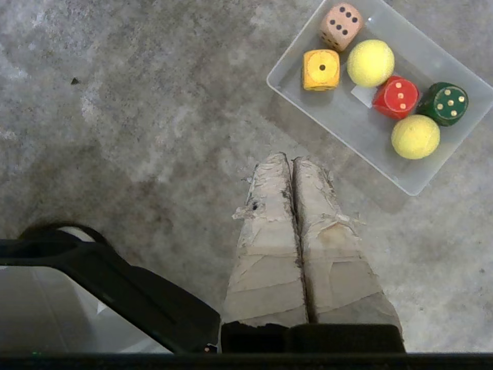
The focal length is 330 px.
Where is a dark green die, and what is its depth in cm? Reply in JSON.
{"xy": [443, 104], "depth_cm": 46.3}
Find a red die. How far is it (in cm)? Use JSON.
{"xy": [396, 97], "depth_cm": 46.5}
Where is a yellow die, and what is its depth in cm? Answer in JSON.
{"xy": [320, 69], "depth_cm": 46.7}
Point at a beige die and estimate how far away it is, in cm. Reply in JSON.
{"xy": [340, 25], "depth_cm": 45.9}
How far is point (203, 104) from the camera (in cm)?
53.0
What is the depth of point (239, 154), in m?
0.539
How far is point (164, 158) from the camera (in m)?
0.546
